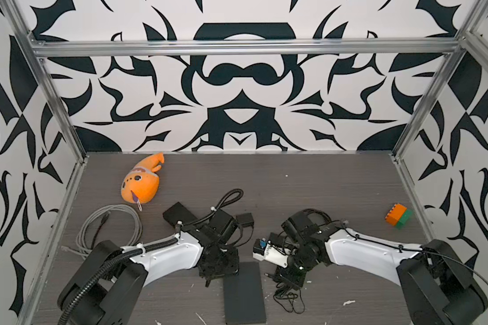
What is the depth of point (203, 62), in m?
1.02
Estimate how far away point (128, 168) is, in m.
1.11
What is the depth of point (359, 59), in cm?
101.1
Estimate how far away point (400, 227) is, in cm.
103.2
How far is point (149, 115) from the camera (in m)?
1.16
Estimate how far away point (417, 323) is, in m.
0.51
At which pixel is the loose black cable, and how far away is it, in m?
(106, 214), 1.052 m
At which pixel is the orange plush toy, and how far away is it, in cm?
(140, 187), 103.5 cm
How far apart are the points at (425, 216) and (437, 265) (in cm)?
69.0
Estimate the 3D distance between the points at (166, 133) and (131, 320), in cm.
82.0
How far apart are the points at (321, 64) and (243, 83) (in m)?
0.25
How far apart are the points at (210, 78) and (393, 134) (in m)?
0.70
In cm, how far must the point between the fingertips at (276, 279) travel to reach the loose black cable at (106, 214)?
55.3
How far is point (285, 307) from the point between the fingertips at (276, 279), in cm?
8.0
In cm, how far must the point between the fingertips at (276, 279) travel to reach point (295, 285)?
10.9
